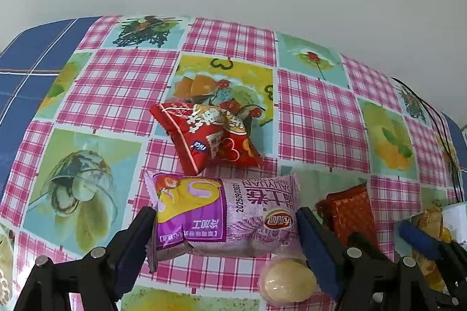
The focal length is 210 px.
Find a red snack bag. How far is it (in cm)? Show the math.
Position in the image: (195, 127)
Edge pixels: (172, 141), (222, 114)
Apparent size = √((222 - 172)² + (141 - 114)²) = 57 px
True size ≈ 4.2 cm
Depth = focal length × true size / apparent size = 210 × 4.2 / 57 = 15.5 cm
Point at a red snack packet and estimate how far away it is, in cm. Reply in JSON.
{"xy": [347, 210], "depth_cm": 17.6}
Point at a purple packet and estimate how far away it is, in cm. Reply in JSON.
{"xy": [239, 218], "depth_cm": 9.7}
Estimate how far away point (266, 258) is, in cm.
16.2
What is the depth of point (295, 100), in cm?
23.1
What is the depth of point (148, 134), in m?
0.193
